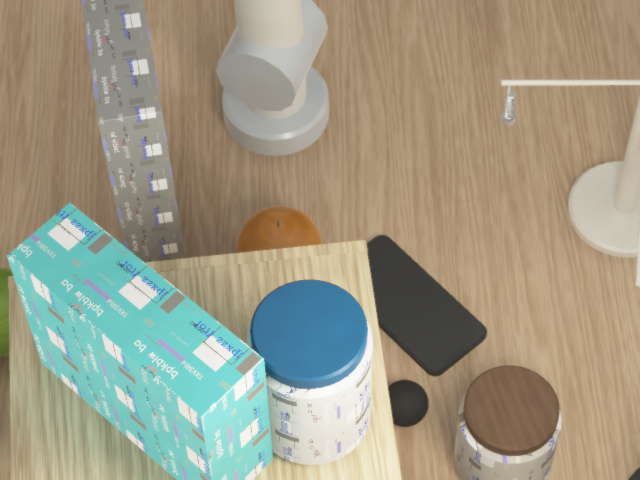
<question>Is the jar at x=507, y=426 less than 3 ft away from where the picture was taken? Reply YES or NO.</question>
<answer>NO</answer>
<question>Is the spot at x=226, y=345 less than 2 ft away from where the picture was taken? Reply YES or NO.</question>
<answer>NO</answer>
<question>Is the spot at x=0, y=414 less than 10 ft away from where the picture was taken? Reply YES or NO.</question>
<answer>YES</answer>
